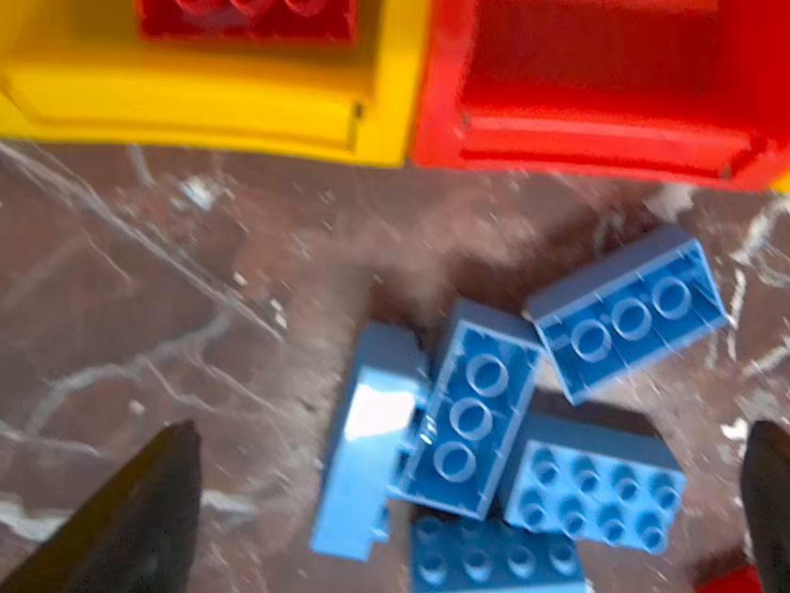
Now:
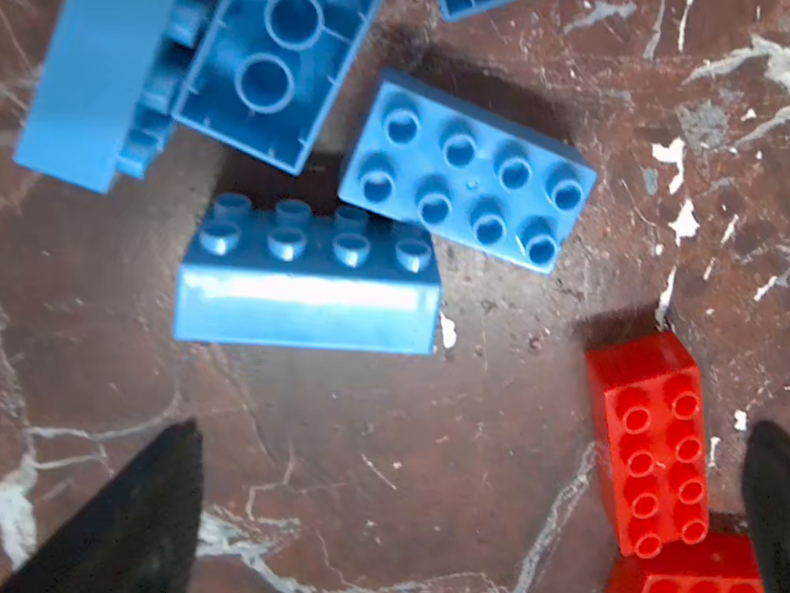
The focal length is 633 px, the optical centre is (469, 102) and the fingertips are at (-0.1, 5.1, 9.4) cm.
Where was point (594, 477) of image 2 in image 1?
out of view
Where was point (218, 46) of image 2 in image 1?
[424, 443]
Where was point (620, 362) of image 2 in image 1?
out of view
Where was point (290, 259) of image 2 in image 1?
[483, 579]
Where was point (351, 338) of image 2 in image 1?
out of view
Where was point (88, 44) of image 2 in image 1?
[354, 471]
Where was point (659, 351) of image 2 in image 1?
[752, 585]
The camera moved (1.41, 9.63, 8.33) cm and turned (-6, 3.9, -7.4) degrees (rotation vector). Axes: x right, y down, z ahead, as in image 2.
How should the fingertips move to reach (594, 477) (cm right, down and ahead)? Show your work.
In image 1: out of view, so can't triangulate
Estimated depth ≈ 22.8 cm
Right of the camera ≈ 4.5 cm
Down from the camera ≈ 12.6 cm
Offset = (right, down, depth) - fingertips = (4.5, 12.6, 22.8) - (-0.1, 5.1, 9.4) = (4.6, 7.5, 13.4) cm
Would the fingertips close on that exact spot? no
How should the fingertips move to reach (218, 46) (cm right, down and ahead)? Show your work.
In image 1: (424, 443)
Lens distortion: small, but non-square pixels can throw off triangulation
Estimated depth ≈ 14.8 cm
Right of the camera = (x - centre x) · depth / focal length = (218 - 469) · 14.8 / 633 = -5.9 cm
Down from the camera = (y - centre y) · depth / focal length = (46 - 102) · 14.8 / 633 = -1.3 cm
Offset = (right, down, depth) - fingertips = (-5.9, -1.3, 14.8) - (-0.1, 5.1, 9.4) = (-5.8, -6.4, 5.4) cm
Would the fingertips close on that exact spot? no
